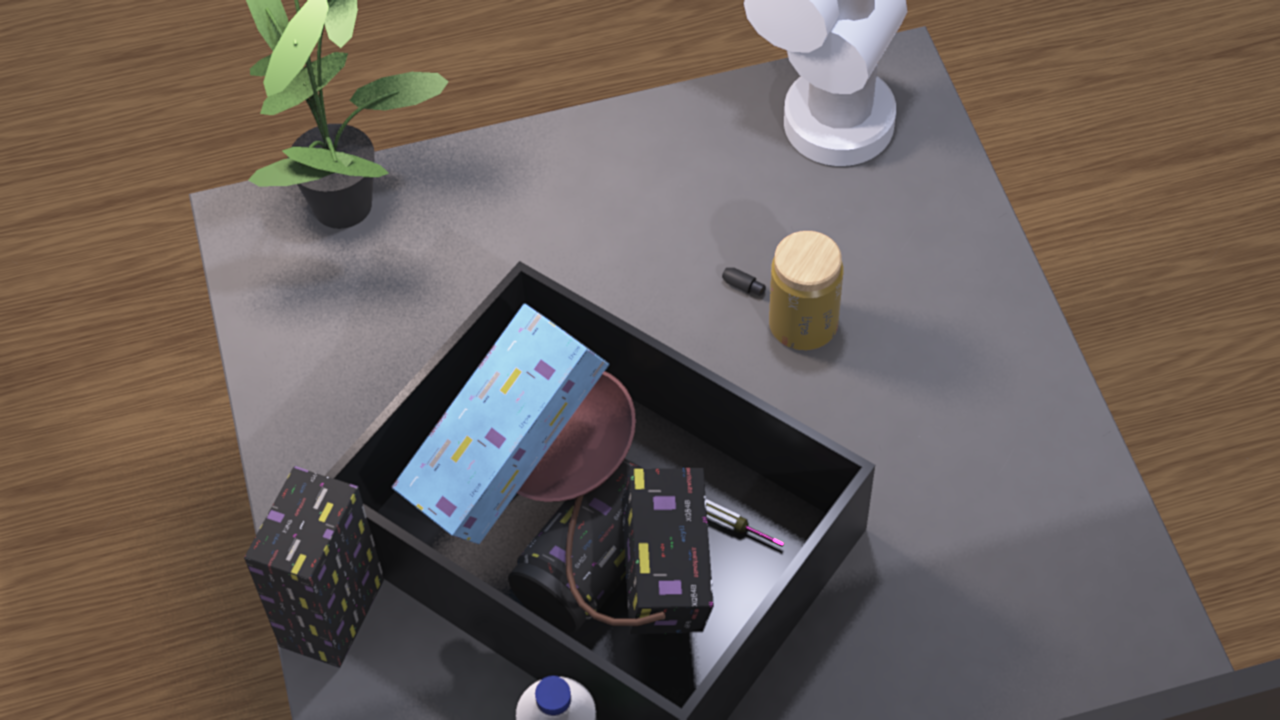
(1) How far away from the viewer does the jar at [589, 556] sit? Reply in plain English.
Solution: About 1.83 metres from the camera.
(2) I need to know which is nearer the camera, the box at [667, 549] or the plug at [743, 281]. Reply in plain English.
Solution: The box, by the look of it.
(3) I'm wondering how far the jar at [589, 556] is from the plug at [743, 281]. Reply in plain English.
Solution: 0.38 metres
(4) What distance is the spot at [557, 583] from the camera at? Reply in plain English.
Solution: It's roughly 1.81 metres from the lens.
